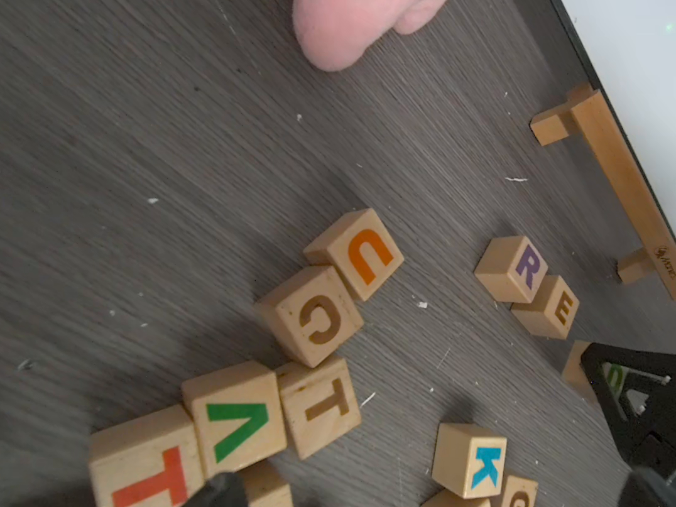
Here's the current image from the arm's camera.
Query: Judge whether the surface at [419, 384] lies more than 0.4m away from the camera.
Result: No
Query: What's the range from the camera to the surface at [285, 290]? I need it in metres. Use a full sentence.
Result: The camera sees the surface at [285, 290] at a depth of 0.185m.
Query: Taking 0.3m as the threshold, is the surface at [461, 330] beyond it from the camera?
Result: No
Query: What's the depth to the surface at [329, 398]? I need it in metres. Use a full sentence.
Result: The surface at [329, 398] appears at a camera distance of 0.179m.
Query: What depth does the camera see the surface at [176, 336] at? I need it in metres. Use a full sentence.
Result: From the lens, the surface at [176, 336] is about 0.183m away.
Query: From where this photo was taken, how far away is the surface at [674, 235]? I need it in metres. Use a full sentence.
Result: The range from the camera to the surface at [674, 235] is 0.290m.
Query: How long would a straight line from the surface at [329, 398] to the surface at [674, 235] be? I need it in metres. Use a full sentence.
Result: The distance from the surface at [329, 398] to the surface at [674, 235] is 0.300m.
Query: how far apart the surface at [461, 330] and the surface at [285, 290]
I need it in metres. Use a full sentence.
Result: The real-world distance between the surface at [461, 330] and the surface at [285, 290] is approximately 0.121m.
